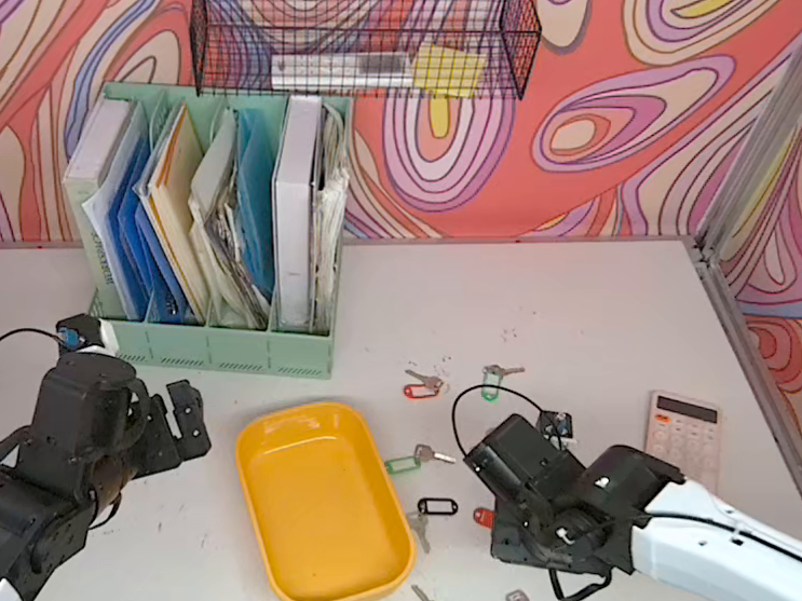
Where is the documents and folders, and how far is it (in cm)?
(195, 217), 94.7 cm
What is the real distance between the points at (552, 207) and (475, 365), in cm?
31.6
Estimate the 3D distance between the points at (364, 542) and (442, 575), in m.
0.10
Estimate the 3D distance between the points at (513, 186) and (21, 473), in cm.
88.1
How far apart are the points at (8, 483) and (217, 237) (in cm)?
48.6
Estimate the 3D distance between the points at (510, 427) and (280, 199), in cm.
41.3
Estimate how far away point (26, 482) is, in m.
0.55
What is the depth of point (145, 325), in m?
1.02
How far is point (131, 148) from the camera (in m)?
1.02
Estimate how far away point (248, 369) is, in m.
1.07
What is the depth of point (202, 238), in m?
0.97
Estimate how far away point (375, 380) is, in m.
1.08
